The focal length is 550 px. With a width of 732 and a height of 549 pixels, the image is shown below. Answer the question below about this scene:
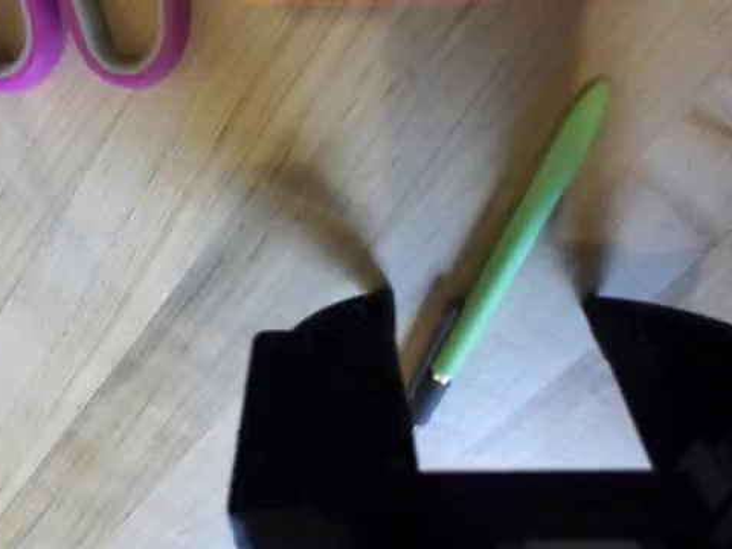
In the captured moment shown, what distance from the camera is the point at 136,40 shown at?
0.584 ft

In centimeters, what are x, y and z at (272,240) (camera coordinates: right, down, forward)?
(-3.4, -1.3, 20.3)

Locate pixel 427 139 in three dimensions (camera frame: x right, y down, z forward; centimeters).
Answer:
(2.1, -4.5, 18.8)

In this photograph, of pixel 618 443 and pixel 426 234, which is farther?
pixel 618 443

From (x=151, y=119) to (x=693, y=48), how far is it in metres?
0.18

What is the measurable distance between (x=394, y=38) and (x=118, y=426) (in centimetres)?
19.2

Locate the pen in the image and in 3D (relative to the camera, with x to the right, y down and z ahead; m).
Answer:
(528, 229), at (0.056, -0.015, 0.192)

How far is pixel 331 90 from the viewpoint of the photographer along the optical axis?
0.598 feet

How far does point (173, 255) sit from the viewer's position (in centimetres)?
20.6

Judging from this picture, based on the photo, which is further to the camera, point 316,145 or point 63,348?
point 63,348

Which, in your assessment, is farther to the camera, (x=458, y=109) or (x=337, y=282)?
(x=337, y=282)

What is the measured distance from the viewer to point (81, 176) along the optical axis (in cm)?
19.6

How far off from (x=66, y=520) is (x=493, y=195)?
0.804 feet

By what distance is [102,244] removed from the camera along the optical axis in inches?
8.09

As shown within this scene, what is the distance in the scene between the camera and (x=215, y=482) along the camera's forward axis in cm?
24.9

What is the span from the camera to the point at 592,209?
0.20m

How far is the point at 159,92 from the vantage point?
0.18 m

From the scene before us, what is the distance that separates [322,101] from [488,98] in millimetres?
54
